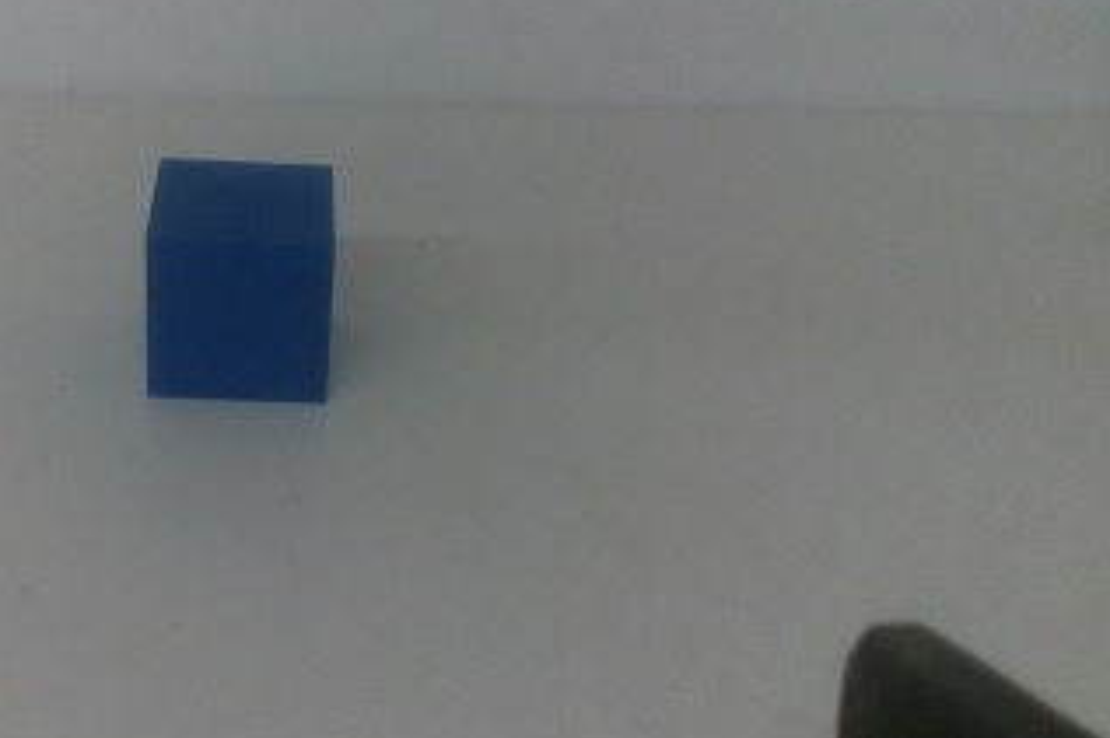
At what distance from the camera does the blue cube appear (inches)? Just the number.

16.1

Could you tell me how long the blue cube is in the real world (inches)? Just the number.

2.6

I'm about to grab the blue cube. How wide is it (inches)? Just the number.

1.9

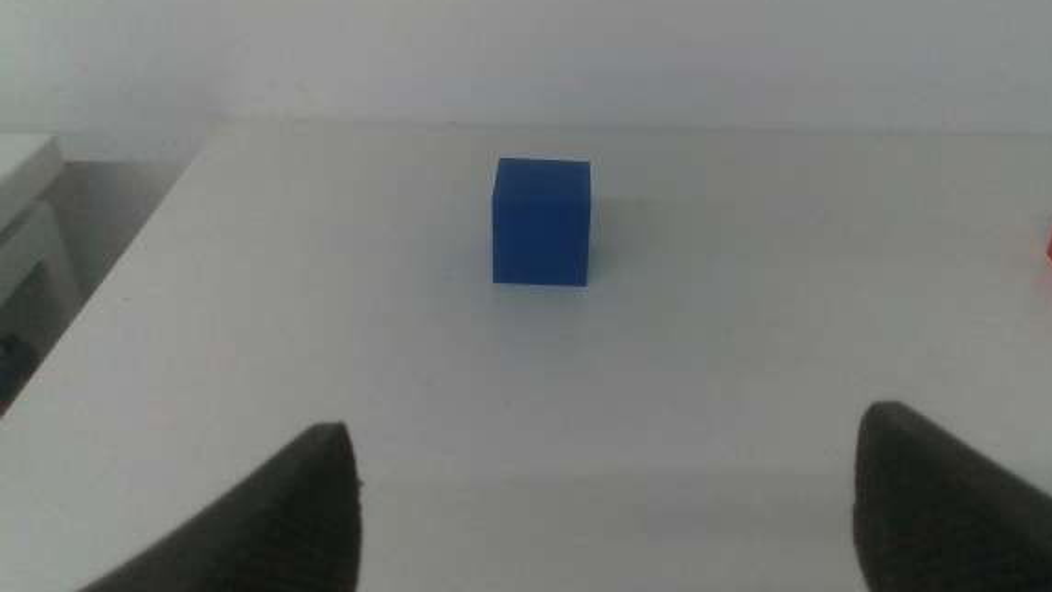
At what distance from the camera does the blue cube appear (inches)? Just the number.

16.1

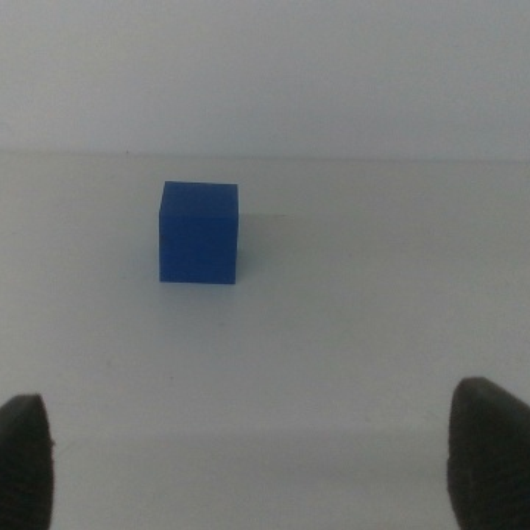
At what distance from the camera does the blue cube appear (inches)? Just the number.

16.7

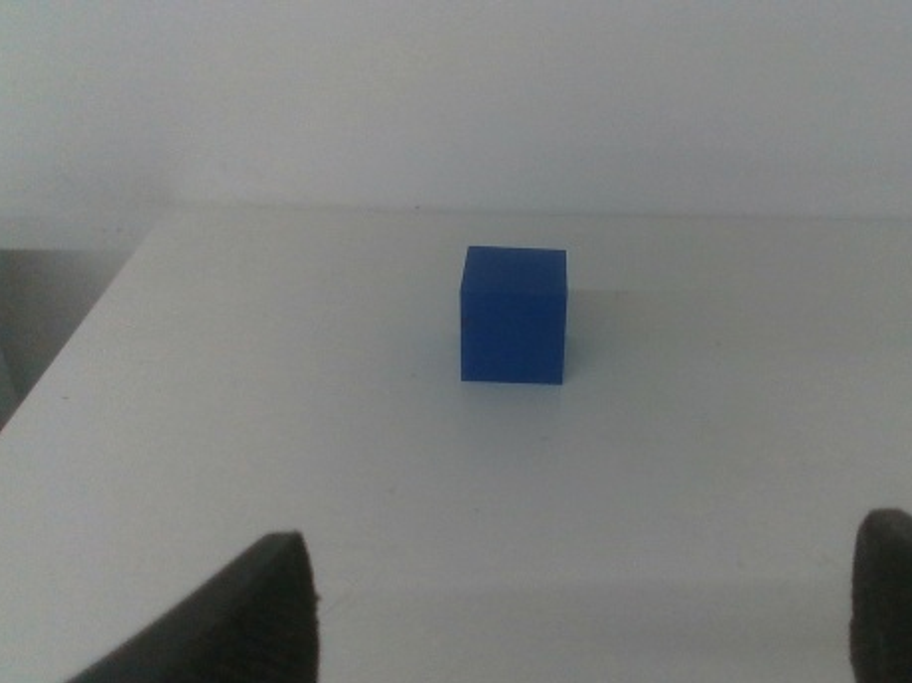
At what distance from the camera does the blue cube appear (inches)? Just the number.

16.1

